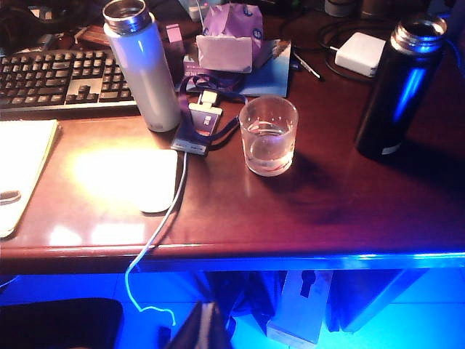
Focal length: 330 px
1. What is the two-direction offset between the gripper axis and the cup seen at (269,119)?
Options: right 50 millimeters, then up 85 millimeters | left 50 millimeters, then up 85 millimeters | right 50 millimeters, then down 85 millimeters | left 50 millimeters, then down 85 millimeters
right 50 millimeters, then down 85 millimeters
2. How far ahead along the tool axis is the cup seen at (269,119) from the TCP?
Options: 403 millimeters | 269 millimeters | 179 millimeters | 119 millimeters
403 millimeters
